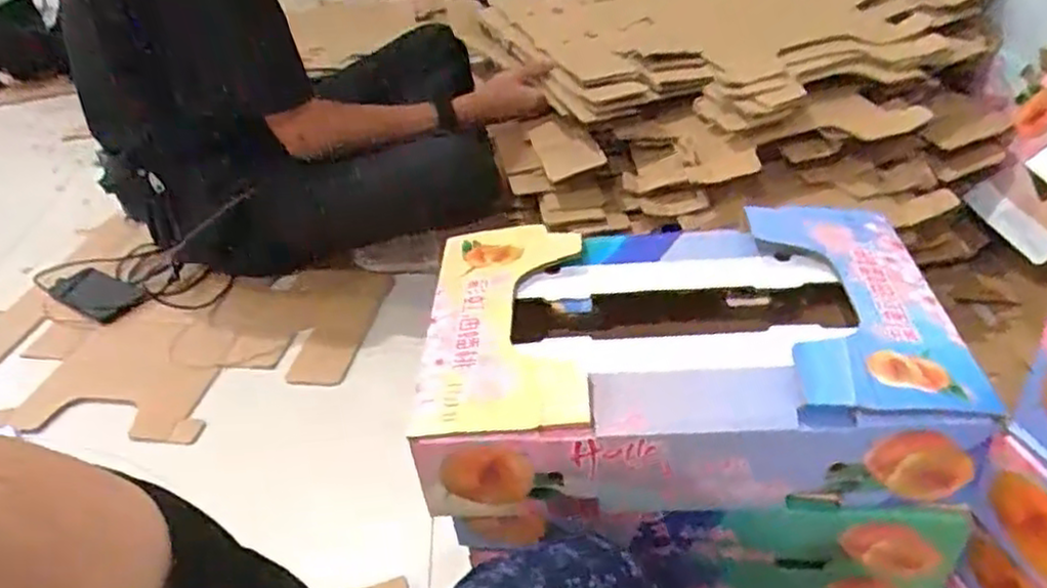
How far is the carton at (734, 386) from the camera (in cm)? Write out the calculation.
Opposite edges: (408, 442), (993, 385)
Actual span ≈ 48.6 cm
Span in the image = √((993 - 408)² + (442 - 385)²) = 588 px
Focal length ≈ 750 px
Depth = focal length · actual span / span in the image = 750 · 48.6 / 588 = 62.0 cm
